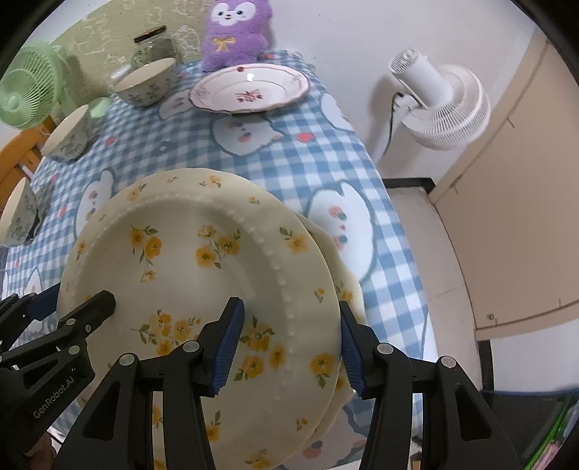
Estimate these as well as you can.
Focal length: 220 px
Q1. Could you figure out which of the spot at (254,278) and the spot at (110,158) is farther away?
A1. spot at (110,158)

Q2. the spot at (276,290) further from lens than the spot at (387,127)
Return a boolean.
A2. false

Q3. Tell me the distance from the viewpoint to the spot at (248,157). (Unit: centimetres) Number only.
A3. 23.5

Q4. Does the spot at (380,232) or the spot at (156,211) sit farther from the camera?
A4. spot at (380,232)

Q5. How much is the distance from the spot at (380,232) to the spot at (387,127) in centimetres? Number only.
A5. 48.3

